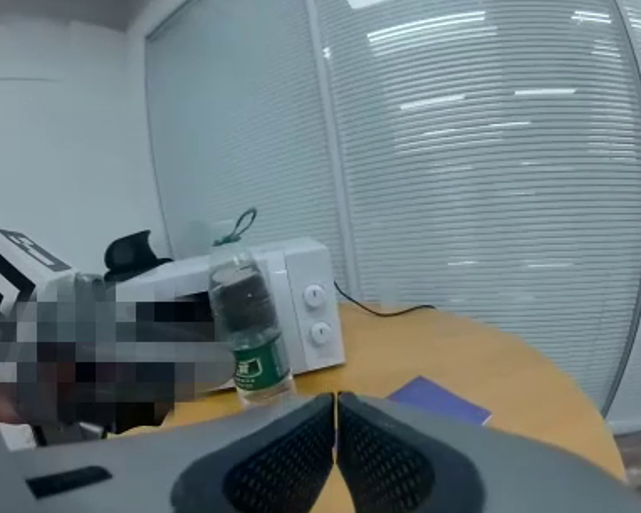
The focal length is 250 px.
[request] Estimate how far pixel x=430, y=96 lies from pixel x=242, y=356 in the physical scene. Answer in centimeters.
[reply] Somewhere around 84.6 cm.
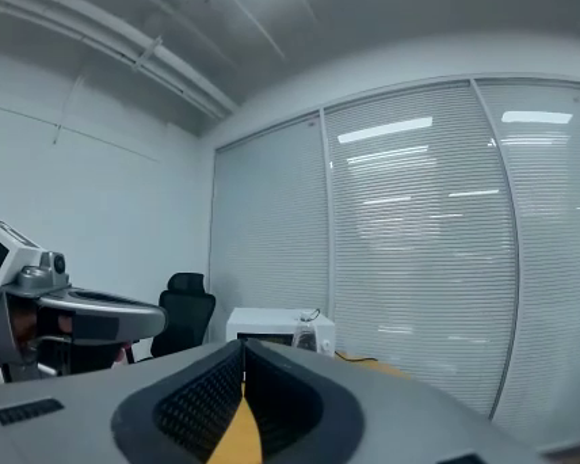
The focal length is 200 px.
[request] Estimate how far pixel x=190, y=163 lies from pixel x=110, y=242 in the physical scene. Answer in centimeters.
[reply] Somewhere around 109.5 cm.
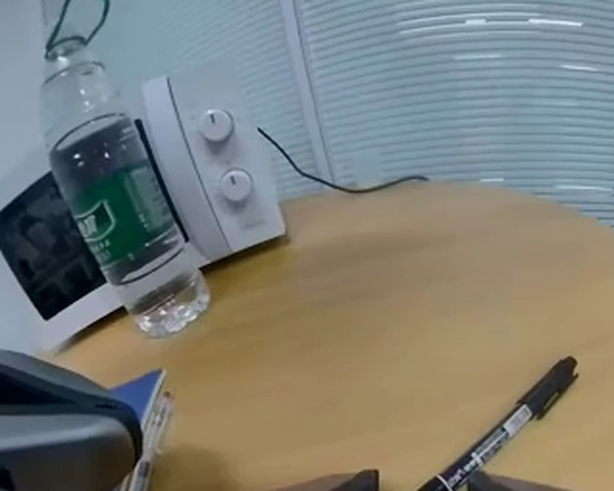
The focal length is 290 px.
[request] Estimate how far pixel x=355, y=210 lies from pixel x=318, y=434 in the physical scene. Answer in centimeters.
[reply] Somewhere around 41.0 cm.
